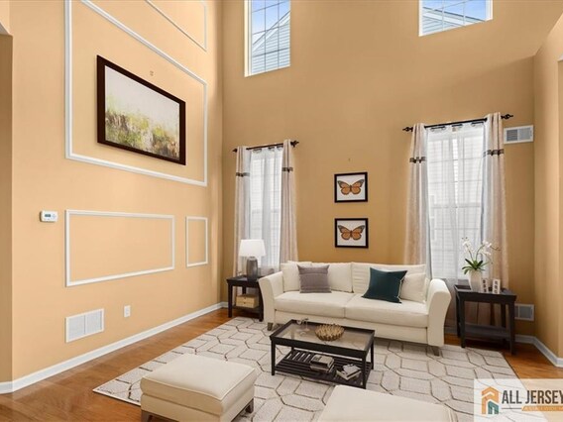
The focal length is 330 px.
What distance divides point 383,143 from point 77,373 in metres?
4.41

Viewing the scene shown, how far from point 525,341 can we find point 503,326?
0.34m

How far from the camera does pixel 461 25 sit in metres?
4.28

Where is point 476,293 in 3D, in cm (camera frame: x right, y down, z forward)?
(212, 90, 354)

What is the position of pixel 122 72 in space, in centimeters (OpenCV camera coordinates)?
(-183, -159, 377)

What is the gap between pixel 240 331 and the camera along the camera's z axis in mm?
4190

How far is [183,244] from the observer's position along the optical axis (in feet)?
15.5

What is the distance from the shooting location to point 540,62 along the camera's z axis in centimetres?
362

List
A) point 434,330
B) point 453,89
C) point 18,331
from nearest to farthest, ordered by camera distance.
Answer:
1. point 18,331
2. point 434,330
3. point 453,89

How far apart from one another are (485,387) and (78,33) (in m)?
5.02

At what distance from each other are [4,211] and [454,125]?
484 cm

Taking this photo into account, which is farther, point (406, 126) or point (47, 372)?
point (406, 126)

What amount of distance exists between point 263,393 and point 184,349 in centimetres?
135

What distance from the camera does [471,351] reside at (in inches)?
138

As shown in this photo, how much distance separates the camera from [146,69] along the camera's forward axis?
163 inches

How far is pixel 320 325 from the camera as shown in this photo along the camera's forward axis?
3201 mm

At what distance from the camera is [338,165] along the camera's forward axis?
484 centimetres

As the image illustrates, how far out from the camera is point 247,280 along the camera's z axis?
187 inches

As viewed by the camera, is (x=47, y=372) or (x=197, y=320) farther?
(x=197, y=320)

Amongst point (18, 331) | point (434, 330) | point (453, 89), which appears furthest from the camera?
point (453, 89)

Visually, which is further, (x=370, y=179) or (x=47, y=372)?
(x=370, y=179)

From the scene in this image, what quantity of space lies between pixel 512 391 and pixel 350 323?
5.07ft

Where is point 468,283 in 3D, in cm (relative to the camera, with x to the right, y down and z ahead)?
(231, 90, 403)
